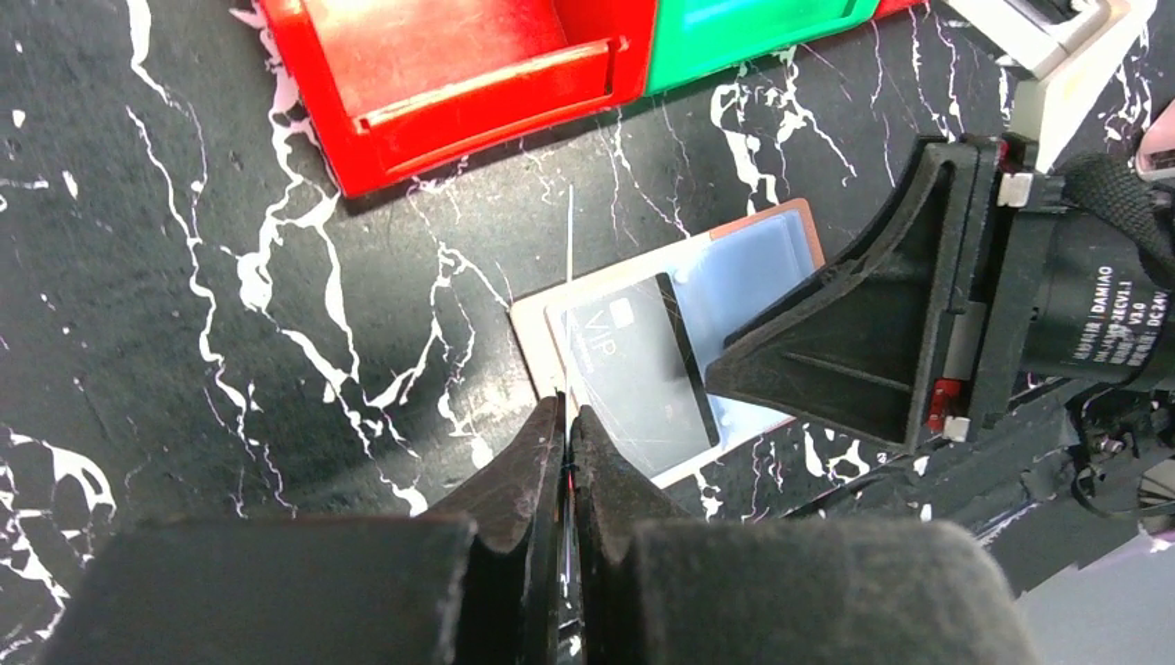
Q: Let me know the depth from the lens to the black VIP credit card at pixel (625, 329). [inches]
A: 10.3
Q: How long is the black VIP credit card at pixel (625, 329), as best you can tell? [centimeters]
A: 8.4
